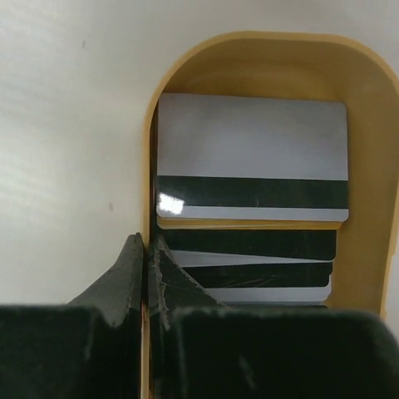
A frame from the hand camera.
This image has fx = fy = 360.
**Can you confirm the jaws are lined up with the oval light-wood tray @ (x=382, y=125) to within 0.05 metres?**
no

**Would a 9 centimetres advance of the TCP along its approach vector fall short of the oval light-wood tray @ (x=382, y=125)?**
no

